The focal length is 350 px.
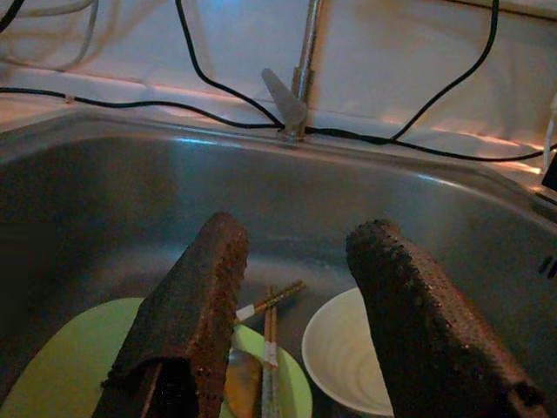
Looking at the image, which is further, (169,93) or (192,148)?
(169,93)

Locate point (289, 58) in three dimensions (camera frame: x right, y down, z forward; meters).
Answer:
(0.015, -0.196, 0.468)

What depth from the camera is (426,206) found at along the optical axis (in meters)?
0.427

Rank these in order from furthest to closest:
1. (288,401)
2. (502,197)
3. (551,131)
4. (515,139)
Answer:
1. (515,139)
2. (551,131)
3. (502,197)
4. (288,401)

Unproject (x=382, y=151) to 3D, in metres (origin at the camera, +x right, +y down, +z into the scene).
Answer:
(0.147, -0.076, 0.490)

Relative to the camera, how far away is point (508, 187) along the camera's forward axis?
412 millimetres

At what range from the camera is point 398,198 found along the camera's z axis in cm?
43.9

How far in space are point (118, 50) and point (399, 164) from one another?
0.403 metres

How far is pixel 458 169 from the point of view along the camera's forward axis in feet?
1.488

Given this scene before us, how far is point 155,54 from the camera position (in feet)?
1.546

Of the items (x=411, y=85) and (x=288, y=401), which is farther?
(x=411, y=85)

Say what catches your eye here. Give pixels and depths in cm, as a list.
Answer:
- white bowl (347,356): 36.1 cm

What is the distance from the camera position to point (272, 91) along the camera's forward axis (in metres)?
0.415

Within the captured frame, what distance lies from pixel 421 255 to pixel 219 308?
4.5cm

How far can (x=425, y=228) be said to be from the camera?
43.1 cm

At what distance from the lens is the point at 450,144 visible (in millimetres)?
521

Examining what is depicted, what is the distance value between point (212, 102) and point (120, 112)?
0.121 meters

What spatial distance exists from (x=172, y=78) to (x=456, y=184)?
1.299 ft
